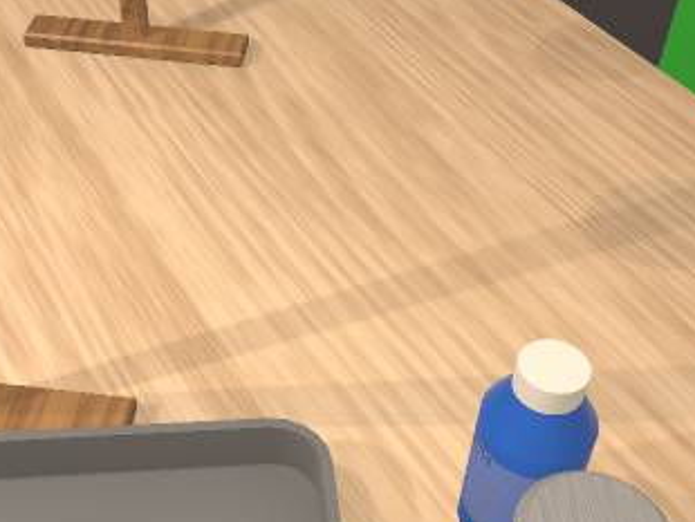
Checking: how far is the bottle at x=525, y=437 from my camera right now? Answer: 43.2 centimetres
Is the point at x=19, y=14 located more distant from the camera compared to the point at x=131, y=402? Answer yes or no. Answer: yes
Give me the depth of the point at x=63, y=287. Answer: 60.0 centimetres
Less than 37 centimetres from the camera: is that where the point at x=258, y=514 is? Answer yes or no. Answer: no
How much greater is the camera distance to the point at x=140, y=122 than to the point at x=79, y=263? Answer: 10.8 centimetres
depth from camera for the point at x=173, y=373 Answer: 55.6 centimetres
